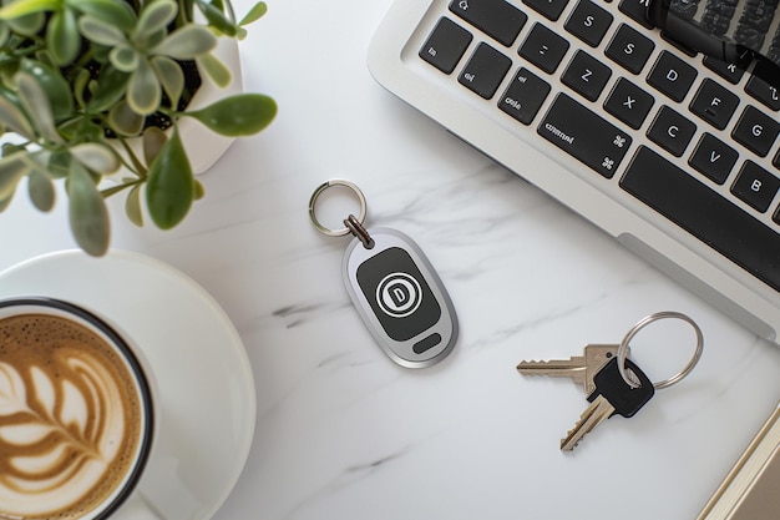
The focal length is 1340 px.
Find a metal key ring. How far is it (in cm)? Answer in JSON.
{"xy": [648, 322], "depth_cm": 52.3}
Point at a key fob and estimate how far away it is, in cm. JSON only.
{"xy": [400, 298], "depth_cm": 52.7}
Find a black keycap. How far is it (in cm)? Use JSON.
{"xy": [585, 135], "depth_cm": 50.5}
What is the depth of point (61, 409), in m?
0.47
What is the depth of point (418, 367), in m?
0.53
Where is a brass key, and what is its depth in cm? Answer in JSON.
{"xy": [573, 365], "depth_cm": 52.6}
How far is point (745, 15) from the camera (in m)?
0.50
